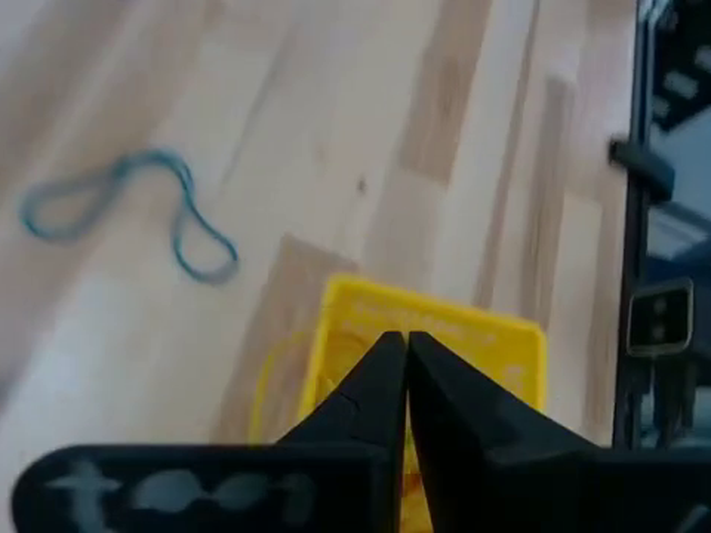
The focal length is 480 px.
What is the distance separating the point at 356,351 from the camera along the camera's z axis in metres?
0.263

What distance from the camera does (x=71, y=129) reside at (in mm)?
260

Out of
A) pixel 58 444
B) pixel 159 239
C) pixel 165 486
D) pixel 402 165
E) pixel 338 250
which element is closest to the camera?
pixel 165 486

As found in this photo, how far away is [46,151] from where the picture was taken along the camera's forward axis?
0.252 meters

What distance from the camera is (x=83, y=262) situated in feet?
0.789

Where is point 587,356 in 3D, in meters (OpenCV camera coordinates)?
(0.150, 0.058, 0.305)

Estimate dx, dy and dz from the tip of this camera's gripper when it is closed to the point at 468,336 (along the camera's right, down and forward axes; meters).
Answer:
(0.045, 0.016, 0.134)

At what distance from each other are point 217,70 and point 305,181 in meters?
0.088

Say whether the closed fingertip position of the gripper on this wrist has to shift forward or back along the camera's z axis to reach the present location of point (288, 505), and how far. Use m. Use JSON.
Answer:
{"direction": "back", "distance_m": 0.074}

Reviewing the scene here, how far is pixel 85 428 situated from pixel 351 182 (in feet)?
0.627

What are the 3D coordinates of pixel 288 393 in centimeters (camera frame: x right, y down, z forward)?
(-3.5, 6.5, 24.8)

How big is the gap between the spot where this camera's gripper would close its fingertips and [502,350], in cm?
15.4

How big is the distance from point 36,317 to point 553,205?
0.318m

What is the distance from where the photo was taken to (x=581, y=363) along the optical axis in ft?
0.993

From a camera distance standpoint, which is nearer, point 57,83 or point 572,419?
point 57,83

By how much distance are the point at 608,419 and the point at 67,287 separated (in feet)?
1.040

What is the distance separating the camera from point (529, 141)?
1.146 ft

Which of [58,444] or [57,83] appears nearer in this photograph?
[58,444]

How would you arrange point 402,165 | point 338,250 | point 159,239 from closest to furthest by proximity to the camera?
point 159,239
point 338,250
point 402,165

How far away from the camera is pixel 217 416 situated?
0.235 meters

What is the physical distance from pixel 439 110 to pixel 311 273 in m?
0.153

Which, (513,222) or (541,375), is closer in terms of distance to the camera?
(541,375)

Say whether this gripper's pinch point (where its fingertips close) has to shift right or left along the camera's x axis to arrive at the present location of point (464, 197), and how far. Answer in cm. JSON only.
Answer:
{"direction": "right", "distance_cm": 6.0}

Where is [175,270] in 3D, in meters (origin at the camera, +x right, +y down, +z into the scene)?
(-0.094, 0.002, 0.252)

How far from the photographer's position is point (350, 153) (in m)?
0.303

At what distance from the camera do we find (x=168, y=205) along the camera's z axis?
261mm

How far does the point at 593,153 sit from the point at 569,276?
0.360 feet
